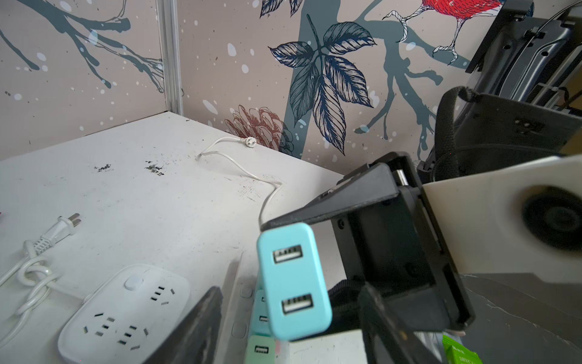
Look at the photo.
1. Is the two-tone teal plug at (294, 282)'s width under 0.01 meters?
nope
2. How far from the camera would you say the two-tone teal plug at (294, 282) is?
about 8.5 centimeters
